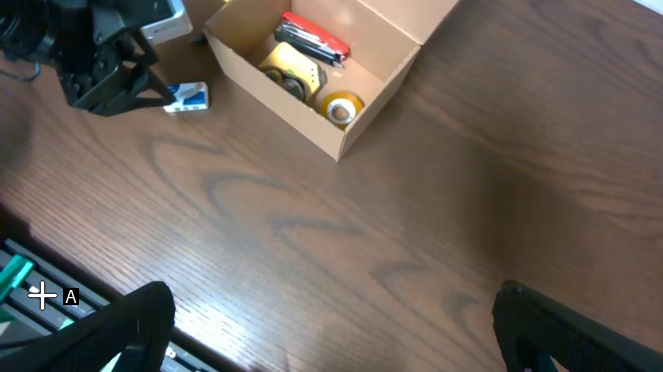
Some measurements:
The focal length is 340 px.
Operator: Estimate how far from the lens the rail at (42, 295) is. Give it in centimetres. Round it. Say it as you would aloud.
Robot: thirty-six centimetres
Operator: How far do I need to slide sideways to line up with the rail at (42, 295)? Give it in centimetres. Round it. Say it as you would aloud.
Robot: left: thirty-one centimetres
